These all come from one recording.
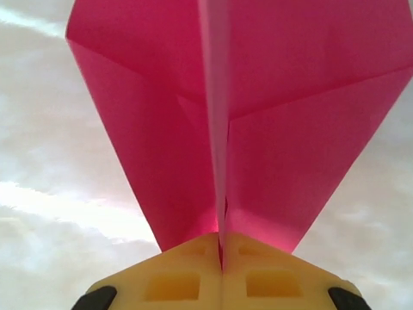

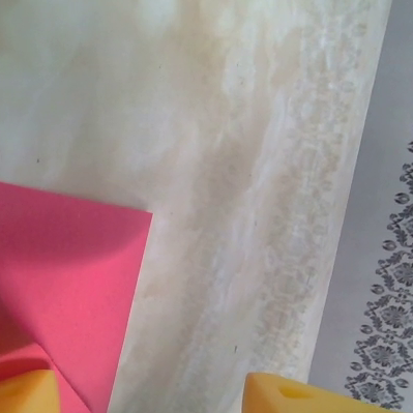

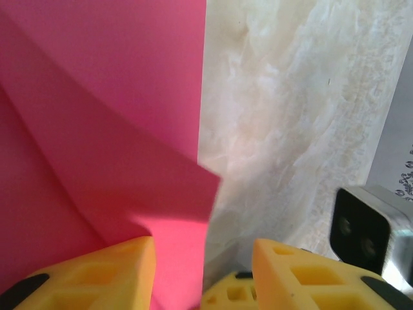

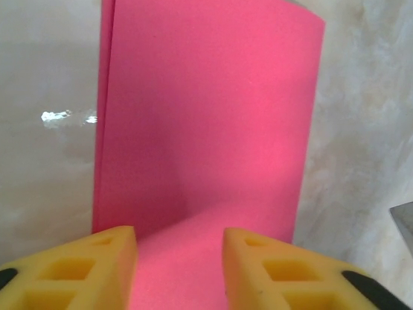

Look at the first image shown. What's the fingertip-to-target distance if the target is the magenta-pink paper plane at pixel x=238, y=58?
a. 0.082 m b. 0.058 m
b
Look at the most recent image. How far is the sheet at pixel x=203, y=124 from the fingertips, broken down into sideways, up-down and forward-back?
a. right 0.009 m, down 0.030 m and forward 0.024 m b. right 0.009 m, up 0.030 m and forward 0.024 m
b
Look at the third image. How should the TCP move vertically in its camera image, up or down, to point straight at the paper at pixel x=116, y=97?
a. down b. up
b
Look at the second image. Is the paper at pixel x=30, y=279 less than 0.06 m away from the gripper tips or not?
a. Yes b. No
a
